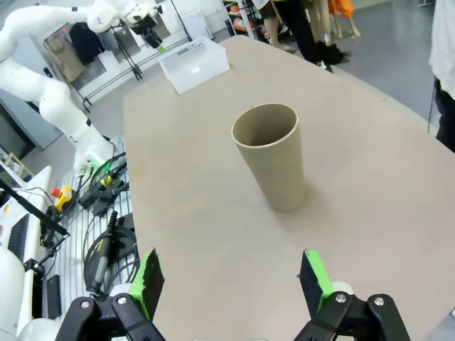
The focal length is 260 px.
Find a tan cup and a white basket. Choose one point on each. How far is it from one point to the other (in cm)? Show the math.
Tan cup: at (266, 133), depth ≈ 36.6 cm
White basket: at (204, 60), depth ≈ 74.5 cm
Gap in the image plane ≈ 33.3 cm
Depth gap = 74.5 - 36.6 = 37.9 cm
Straight-line distance = sqrt(gap in the image plane^2 + depth gap^2) = sqrt(33.3^2 + 37.9^2) = 50.5 cm
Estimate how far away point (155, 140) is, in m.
0.683
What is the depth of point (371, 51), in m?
2.098
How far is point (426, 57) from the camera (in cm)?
178.7
